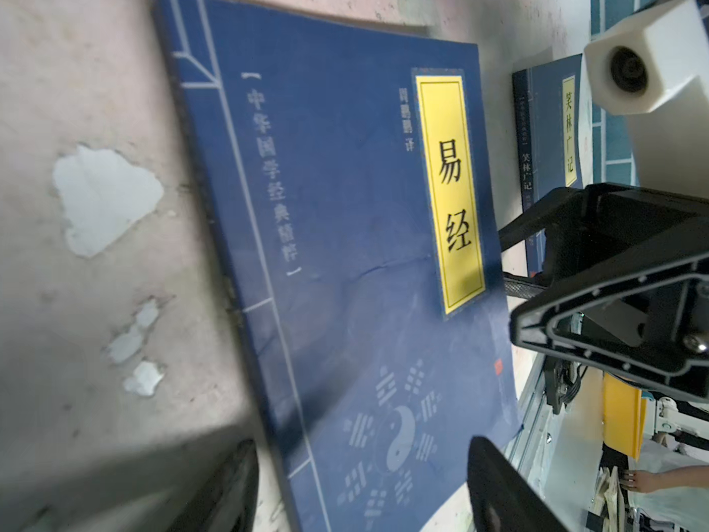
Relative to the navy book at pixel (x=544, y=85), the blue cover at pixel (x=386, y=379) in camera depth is closer.
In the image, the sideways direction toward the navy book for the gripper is right.
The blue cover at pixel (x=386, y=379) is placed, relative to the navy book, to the left in this shot.
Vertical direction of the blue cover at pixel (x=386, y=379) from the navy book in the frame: down
